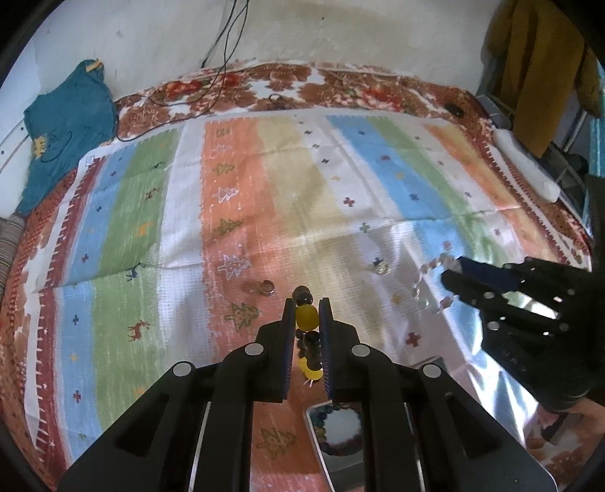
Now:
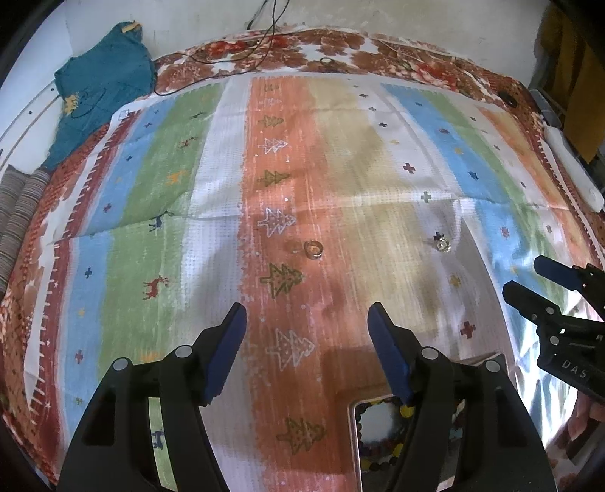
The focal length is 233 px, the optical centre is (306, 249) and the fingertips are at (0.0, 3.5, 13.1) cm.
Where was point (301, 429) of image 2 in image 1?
[275, 437]
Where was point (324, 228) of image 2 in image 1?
[274, 268]
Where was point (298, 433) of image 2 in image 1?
[274, 441]
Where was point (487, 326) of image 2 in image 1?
[433, 334]
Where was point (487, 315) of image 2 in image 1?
[431, 325]
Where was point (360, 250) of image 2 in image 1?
[306, 284]
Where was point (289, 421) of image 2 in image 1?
[264, 431]
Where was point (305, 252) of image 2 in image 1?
[260, 290]
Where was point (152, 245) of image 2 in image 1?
[131, 294]
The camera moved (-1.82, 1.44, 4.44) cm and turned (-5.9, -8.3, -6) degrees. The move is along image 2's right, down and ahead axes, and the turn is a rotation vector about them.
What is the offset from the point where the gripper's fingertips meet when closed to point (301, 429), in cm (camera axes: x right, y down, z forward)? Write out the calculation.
In image 1: (275, 437)
Lens distortion: too large to triangulate
Estimated depth ≈ 15.4 cm
Right of the camera ≈ -0.4 cm
Down from the camera ≈ 15.3 cm
From the fingertips = (right, down, depth) - fingertips = (-0.4, 15.3, 15.4) - (0.0, 3.5, 13.1) = (-0.4, 11.8, 2.3) cm
Would closing now pinch that exact spot? no
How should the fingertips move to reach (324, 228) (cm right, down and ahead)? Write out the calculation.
In image 1: (274, 268)
Lens distortion: small
Corrected for the turn = (274, 268) rotated by (5.9, 8.3, 6) degrees = (307, 242)
Disparity in x = 307 - 324 = -17 px
Pixels from centre = 307 - 306 = 1 px
Depth = (focal length · move right - pixels from centre · move ahead) / disparity = (233 · (-1.82) - 1 · 4.44) / (-17) = (-424.06 - 4.44) / (-17) = -428.5 / (-17) = 25.2 cm
Right of the camera = (x - centre x) · depth / focal length = (324 - 306) · 25.2 / 233 = 1.9 cm
Down from the camera = (y - centre y) · depth / focal length = (228 - 249) · 25.2 / 233 = -2.3 cm
From the fingertips = (right, down, depth) - fingertips = (1.9, -2.3, 25.2) - (0.0, 3.5, 13.1) = (1.9, -5.8, 12.1) cm
Would closing now pinch that exact spot? no
